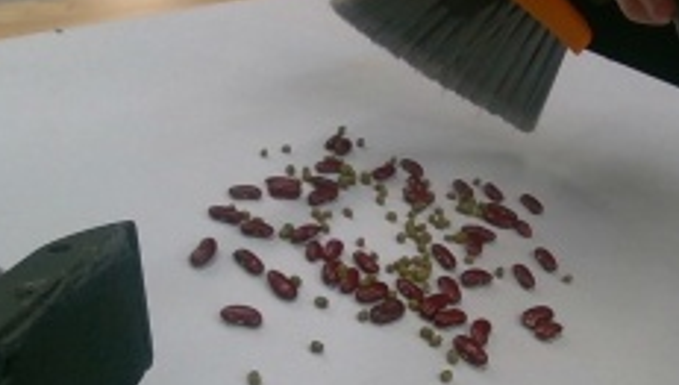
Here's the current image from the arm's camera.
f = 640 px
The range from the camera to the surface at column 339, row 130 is thirty-nine centimetres.
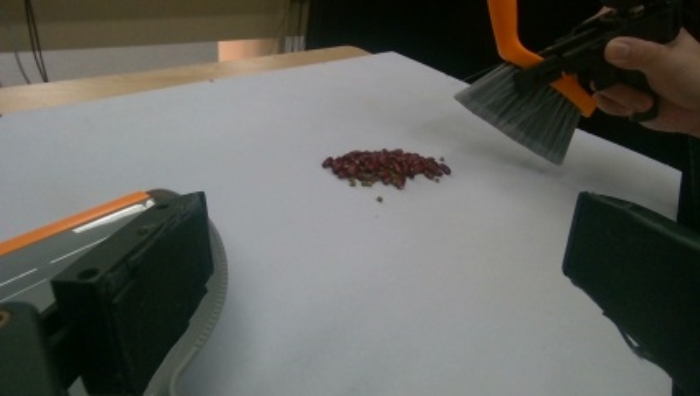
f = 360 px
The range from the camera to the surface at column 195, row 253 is eight centimetres.
